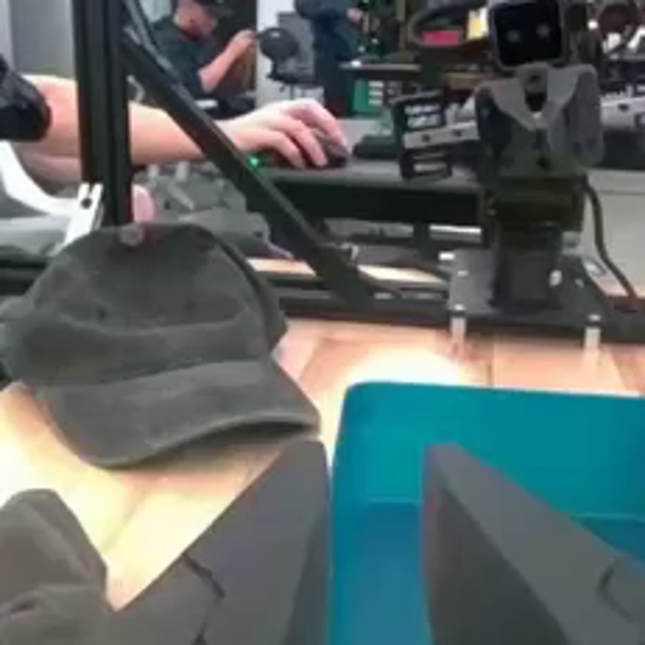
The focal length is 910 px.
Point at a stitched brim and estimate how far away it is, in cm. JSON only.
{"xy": [124, 420], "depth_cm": 54.4}
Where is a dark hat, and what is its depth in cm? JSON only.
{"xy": [143, 330], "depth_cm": 59.4}
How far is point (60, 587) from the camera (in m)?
0.35
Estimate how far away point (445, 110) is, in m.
0.60
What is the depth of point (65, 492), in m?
0.51
